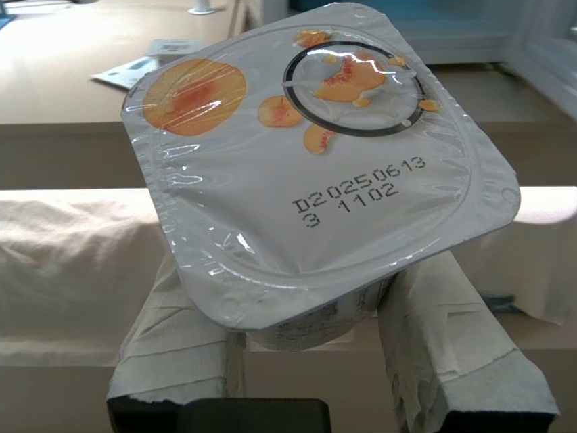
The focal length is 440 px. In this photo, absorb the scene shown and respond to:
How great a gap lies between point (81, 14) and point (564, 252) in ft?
3.39

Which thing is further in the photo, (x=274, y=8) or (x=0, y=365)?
(x=0, y=365)

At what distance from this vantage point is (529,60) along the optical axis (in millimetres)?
570

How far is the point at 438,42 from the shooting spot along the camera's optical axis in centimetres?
61.4

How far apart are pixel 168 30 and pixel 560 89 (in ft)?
2.06

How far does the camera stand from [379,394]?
931 millimetres

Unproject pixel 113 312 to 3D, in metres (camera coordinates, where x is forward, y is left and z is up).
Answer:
(0.820, 0.334, -0.182)

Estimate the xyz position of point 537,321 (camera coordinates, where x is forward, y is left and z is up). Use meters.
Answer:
(0.913, -0.499, -0.212)

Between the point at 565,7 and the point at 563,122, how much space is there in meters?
0.14

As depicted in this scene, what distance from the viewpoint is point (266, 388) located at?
0.92 metres

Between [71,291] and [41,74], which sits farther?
[71,291]

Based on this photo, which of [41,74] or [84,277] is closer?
[41,74]

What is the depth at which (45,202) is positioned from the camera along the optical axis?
0.83m

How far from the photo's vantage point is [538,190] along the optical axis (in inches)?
32.04

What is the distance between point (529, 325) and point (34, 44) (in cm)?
106.4

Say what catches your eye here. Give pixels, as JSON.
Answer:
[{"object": "sealed cup", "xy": [315, 166]}]

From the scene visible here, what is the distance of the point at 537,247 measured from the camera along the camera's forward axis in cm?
79.6

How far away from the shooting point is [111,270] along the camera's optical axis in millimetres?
798
